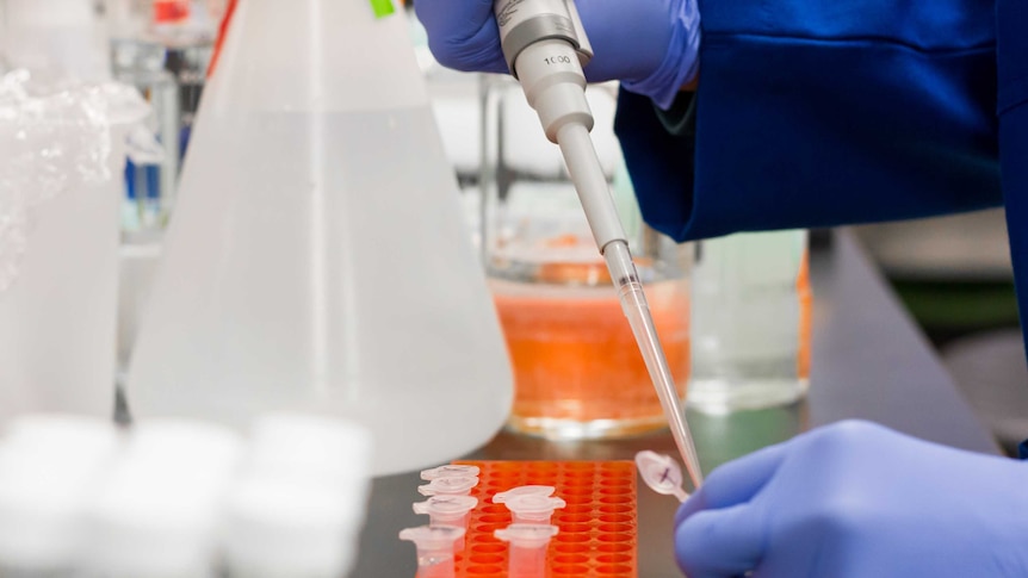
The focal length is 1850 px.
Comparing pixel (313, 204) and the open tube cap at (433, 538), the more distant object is pixel (313, 204).
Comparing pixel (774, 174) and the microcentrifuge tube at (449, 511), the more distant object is pixel (774, 174).
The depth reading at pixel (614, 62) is 652 mm.
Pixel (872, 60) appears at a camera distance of 655 mm.
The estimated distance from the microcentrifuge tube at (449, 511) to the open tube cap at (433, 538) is 11 mm.
